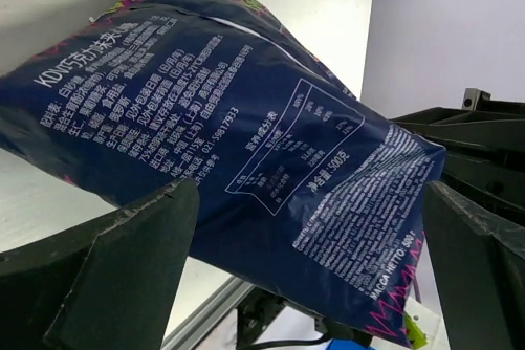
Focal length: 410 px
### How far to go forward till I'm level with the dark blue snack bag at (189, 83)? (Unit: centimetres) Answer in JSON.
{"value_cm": 4.9}

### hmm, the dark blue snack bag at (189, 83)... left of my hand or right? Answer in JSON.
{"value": "left"}

